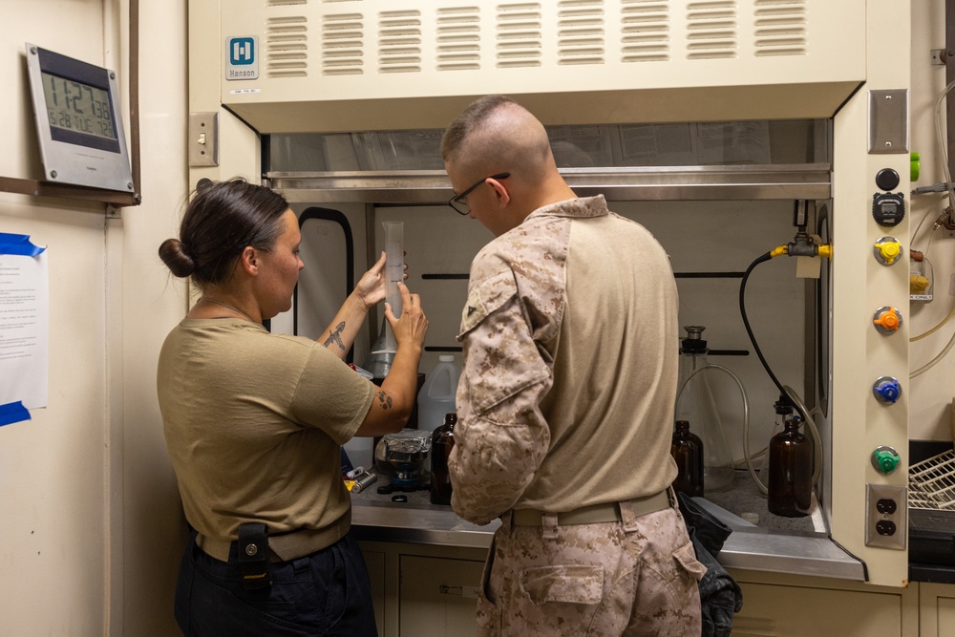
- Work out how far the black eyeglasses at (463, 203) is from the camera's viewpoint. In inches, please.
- The distance between the lens and the black eyeglasses at (463, 203) is 70.8 inches.
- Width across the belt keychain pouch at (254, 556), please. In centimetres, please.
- The estimated width of the belt keychain pouch at (254, 556) is 4.9 centimetres.
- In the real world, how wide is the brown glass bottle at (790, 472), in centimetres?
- The span of the brown glass bottle at (790, 472) from edge to edge is 9.0 centimetres.
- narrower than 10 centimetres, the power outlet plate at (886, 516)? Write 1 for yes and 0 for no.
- 1
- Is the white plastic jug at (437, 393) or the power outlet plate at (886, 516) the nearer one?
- When the white plastic jug at (437, 393) and the power outlet plate at (886, 516) are compared by distance to the camera, the closer is the power outlet plate.
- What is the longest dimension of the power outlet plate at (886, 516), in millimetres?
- The longest side of the power outlet plate at (886, 516) is approximately 119 millimetres.
